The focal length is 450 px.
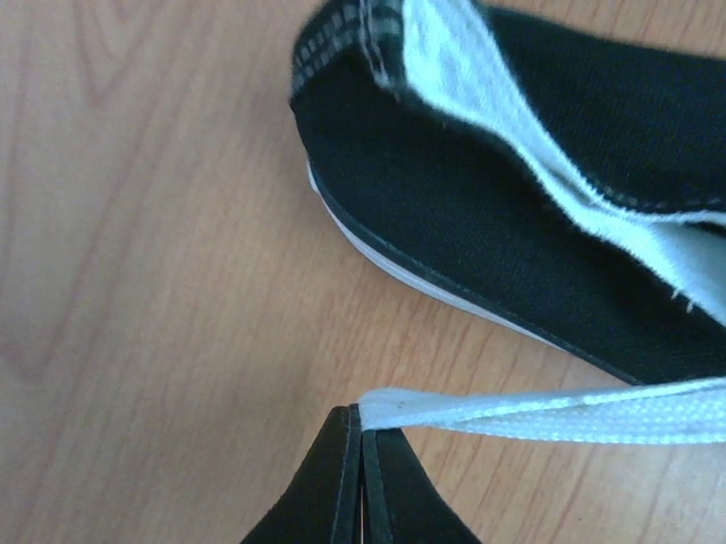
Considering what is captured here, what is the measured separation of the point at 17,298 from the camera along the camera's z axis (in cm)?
14.3

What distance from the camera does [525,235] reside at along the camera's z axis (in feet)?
0.31

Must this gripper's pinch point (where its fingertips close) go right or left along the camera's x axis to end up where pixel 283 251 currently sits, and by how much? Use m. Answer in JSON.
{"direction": "left", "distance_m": 0.023}

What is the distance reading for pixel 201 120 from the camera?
0.13 metres

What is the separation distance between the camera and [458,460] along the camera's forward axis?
121 mm

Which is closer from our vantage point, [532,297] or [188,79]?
[532,297]

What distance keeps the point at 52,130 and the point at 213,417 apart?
0.340 ft

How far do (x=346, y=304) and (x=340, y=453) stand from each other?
0.06 metres

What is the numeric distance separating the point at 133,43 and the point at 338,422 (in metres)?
0.13

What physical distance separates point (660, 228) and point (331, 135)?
7.1cm

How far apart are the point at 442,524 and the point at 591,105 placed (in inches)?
3.23

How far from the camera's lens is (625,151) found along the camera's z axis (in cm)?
8.7

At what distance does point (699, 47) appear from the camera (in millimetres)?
110

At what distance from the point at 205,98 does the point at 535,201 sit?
0.10 metres

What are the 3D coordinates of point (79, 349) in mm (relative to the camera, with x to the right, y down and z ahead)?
(-89, 24, 140)

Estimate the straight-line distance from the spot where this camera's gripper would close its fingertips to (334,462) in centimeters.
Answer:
2.8

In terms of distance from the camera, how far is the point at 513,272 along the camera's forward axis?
94 mm

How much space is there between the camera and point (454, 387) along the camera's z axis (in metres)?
0.12

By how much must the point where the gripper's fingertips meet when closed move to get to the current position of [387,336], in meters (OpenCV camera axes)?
(0.007, -0.017, 0.029)

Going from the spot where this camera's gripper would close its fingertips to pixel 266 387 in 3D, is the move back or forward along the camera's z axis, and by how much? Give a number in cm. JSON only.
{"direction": "forward", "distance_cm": 3.5}

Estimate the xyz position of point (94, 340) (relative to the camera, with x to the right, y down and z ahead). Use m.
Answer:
(-0.083, 0.021, 0.139)

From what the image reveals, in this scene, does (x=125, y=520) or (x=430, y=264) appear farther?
(x=125, y=520)

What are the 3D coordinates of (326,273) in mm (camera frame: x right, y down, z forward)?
(-9, 0, 126)

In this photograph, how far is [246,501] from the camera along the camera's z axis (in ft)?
0.43
